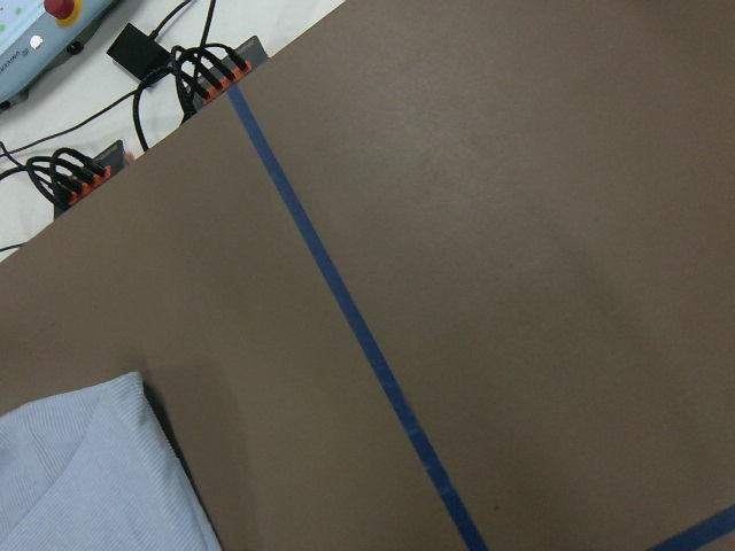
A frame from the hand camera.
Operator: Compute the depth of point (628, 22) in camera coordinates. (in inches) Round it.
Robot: 13 in.
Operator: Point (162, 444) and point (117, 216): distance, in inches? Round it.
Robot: 7 in.
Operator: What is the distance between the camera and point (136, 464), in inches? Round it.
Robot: 13 in.
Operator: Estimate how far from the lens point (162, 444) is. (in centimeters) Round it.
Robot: 34 cm.
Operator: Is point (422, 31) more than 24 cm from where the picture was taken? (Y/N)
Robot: Y.
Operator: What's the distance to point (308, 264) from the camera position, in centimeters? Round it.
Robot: 36 cm.
